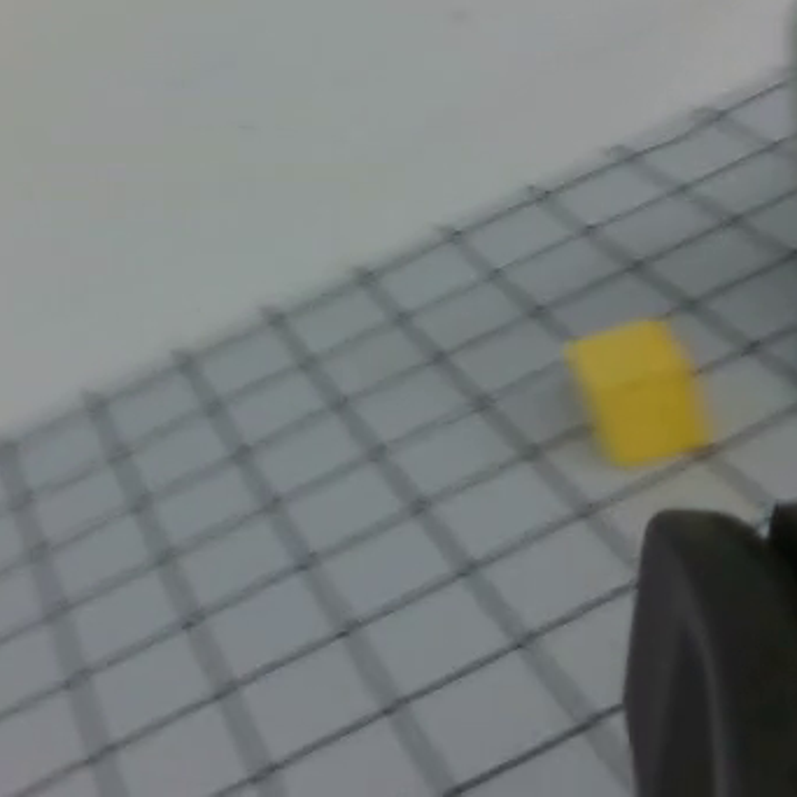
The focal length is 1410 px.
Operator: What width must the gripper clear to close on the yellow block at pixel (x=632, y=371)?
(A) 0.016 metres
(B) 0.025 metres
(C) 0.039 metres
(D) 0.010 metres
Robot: (C)
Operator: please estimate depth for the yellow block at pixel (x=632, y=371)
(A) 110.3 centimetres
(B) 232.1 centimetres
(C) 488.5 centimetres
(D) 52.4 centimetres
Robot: (D)
